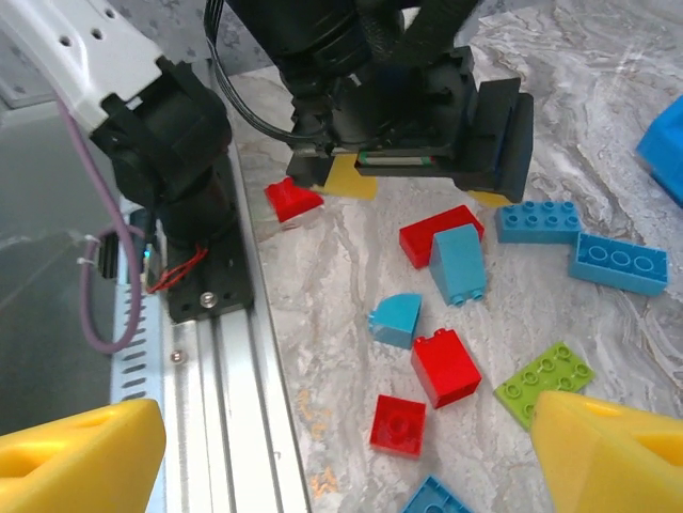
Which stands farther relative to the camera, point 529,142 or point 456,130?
point 529,142

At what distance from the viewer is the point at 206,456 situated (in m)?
0.284

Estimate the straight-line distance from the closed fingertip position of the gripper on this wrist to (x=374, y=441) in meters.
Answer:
0.187

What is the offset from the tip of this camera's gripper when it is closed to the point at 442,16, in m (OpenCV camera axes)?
(0.031, -0.113, 0.039)

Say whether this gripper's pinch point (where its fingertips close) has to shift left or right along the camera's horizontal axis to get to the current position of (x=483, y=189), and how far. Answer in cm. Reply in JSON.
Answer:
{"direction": "right", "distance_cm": 6.7}

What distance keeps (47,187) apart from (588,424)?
54.3cm

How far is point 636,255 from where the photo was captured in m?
0.323

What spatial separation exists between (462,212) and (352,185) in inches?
4.61

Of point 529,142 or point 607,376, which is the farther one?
point 607,376

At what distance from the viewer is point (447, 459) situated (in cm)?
27.0

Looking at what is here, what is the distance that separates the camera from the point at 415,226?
0.351 metres

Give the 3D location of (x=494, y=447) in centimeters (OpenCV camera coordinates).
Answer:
(9.9, 12.5, 27.1)

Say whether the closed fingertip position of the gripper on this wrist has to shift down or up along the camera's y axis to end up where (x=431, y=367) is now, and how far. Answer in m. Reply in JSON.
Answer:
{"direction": "down", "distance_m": 0.037}

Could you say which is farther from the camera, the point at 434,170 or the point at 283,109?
the point at 283,109

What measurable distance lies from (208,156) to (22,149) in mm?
353

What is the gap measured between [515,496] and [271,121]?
429mm

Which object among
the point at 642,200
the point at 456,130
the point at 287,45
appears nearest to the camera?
the point at 287,45

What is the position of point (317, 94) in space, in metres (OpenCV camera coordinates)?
(-0.011, -0.070, 0.180)

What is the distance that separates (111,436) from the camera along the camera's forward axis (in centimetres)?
7.5

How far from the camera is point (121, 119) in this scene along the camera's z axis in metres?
0.256

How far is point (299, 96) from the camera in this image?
0.187 metres

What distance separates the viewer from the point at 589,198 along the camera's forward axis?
38.2 centimetres

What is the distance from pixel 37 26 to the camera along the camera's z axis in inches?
9.40

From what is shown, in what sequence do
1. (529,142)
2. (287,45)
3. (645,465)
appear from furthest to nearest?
(529,142) → (287,45) → (645,465)

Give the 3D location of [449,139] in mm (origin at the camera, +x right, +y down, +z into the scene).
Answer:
(48, -52, 185)

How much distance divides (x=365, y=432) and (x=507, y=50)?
0.496 m

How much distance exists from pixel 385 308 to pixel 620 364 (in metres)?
0.172
